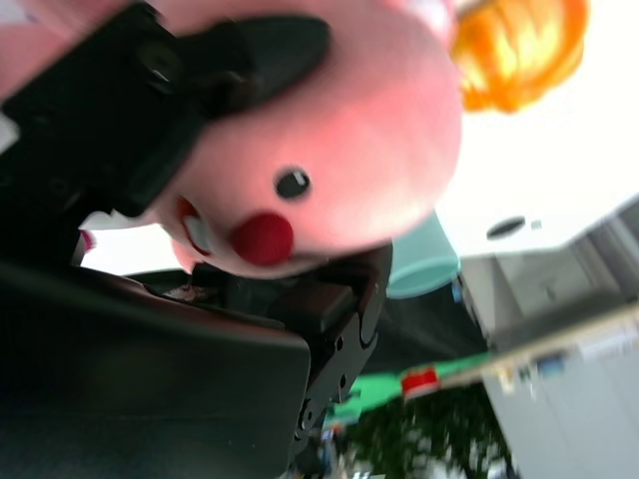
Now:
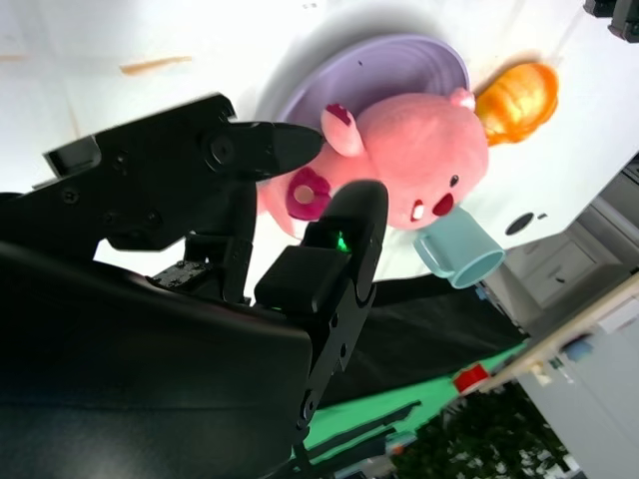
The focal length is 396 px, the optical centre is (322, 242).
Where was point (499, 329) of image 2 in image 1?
[463, 335]
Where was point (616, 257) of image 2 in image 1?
[616, 282]
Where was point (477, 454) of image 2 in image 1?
[429, 435]
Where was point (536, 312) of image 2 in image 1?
[517, 320]
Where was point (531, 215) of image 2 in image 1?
[522, 219]
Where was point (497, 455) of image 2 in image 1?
[448, 440]
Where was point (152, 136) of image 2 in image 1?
on the gripper
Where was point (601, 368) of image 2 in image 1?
[568, 389]
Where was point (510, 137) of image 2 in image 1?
[499, 101]
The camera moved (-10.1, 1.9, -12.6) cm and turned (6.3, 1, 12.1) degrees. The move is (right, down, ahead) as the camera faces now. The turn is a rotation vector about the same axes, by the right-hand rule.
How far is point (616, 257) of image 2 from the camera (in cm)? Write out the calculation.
Same point in image 1: (616, 282)
Lens distortion: small
Without the rotation = (616, 282) rotated by (-6.3, -1, -12.1) degrees = (614, 263)
Parallax in y = 263 - 257 = 6 px, too small to triangulate
Depth ≈ 169.1 cm
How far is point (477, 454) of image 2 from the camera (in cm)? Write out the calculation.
Same point in image 1: (429, 435)
Lens distortion: small
Without the rotation = (429, 435) rotated by (-6.3, -1, -12.1) degrees = (473, 462)
Parallax in y = 462 - 454 = 8 px, too small to triangulate
Depth ≈ 414.5 cm
